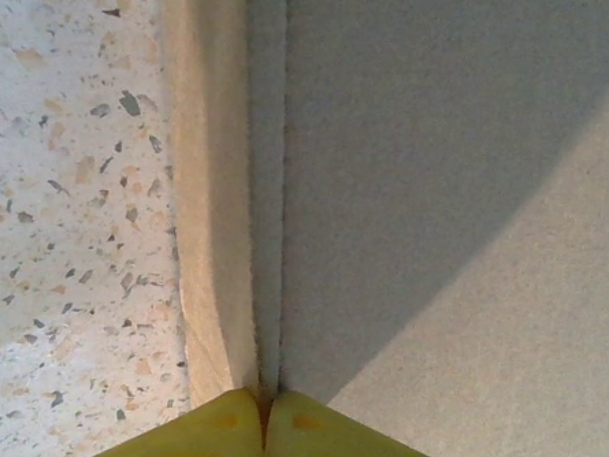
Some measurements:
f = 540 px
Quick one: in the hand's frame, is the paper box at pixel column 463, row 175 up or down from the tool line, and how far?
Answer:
Go 3.9 cm up.
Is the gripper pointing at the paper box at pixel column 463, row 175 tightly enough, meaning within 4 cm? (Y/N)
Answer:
N
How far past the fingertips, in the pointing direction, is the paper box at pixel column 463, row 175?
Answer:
2.0 cm more.
